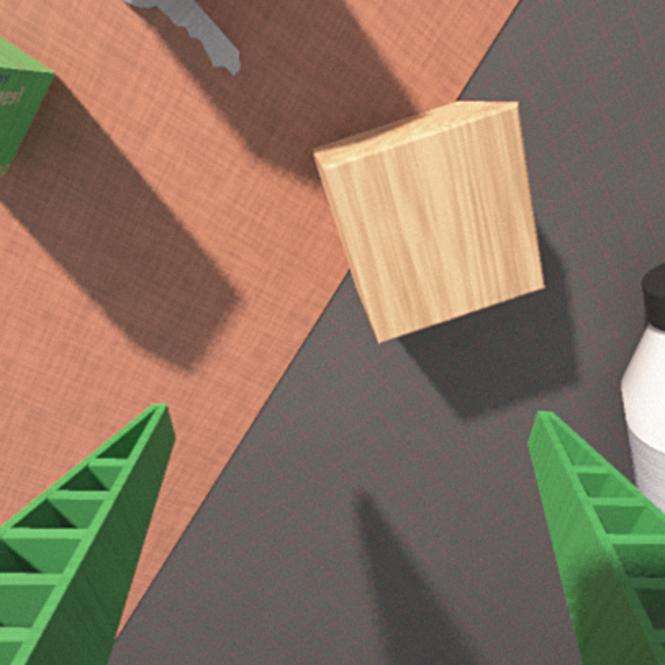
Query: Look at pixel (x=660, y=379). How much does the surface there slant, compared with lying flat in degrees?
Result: 72 deg
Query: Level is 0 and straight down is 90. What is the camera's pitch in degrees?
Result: 66 deg
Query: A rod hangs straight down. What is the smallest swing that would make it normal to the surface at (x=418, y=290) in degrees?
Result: 0 deg
